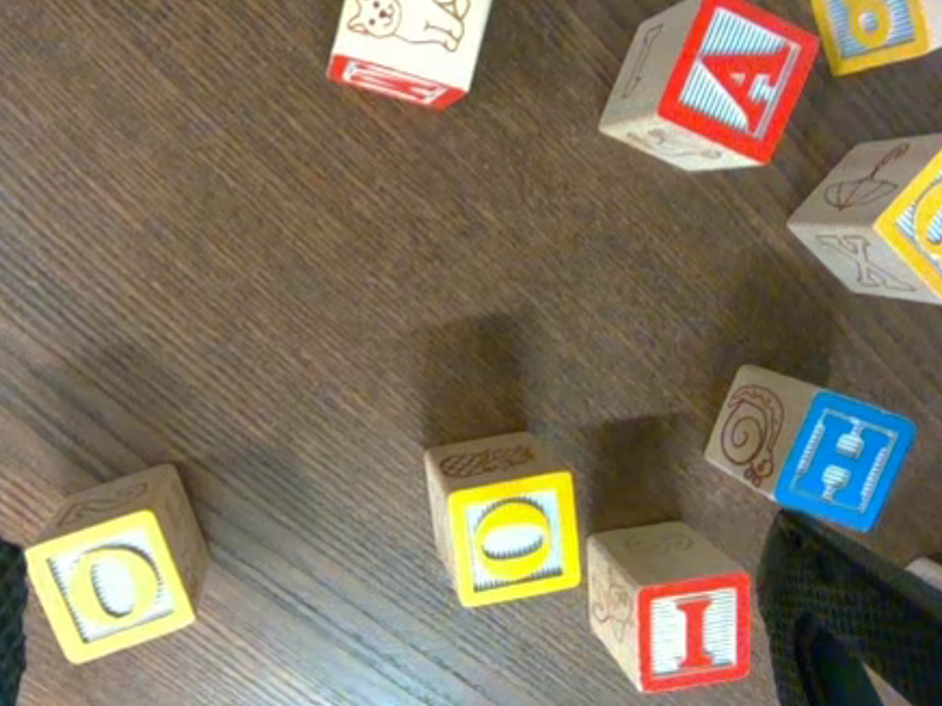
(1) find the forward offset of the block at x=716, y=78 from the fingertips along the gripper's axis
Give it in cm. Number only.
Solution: 9.6
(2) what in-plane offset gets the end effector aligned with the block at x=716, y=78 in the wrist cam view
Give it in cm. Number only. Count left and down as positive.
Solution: [-7.9, -5.2]
